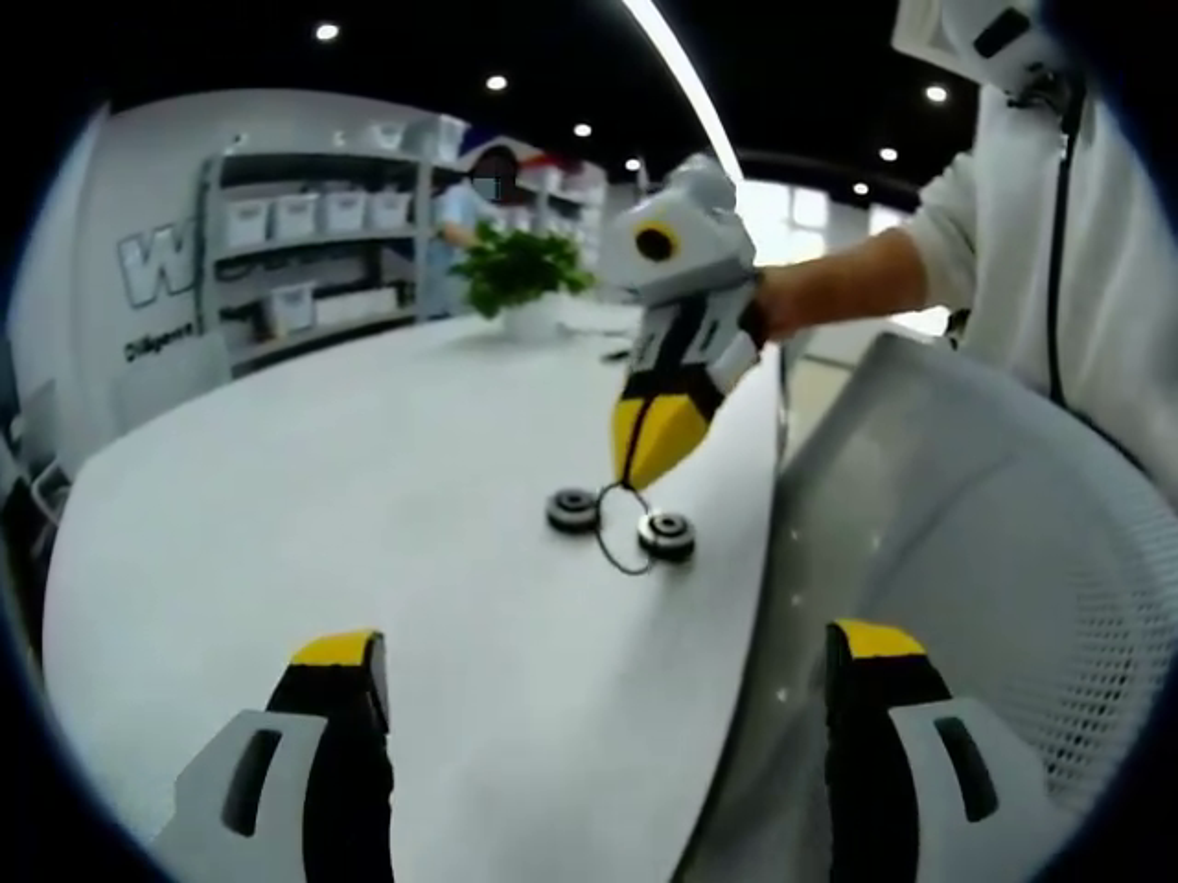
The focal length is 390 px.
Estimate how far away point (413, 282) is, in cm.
265.3
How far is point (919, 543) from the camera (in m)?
0.157
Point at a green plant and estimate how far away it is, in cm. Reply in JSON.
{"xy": [512, 267], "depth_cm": 82.2}
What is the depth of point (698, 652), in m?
0.197
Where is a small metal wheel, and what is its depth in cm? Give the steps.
Position in the image: (665, 532)
Edge pixels: (639, 538), (694, 538)
Apparent size = 694 - 639 = 55 px
True size: about 3.9 cm
Distance = focal length * true size / apparent size = 390 * 3.9 / 55 = 27.7 cm
